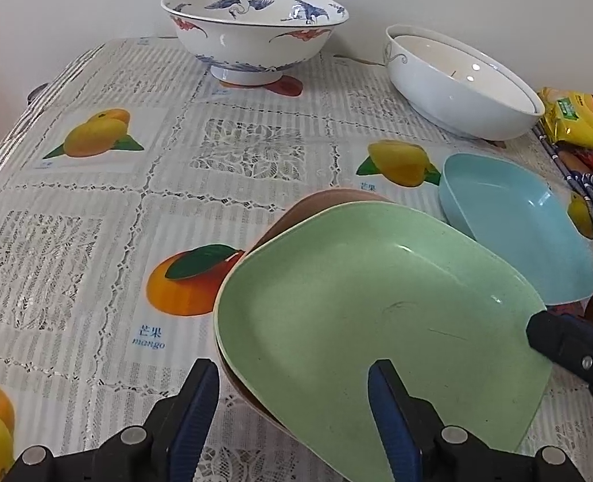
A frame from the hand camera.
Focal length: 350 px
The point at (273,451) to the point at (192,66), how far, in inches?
14.4 in.
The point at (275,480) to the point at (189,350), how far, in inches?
3.0 in.
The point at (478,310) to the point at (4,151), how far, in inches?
14.9 in.
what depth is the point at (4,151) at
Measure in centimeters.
22.6 cm.
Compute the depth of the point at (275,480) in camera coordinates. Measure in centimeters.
13.0 cm.
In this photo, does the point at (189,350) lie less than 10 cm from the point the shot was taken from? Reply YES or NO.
NO.
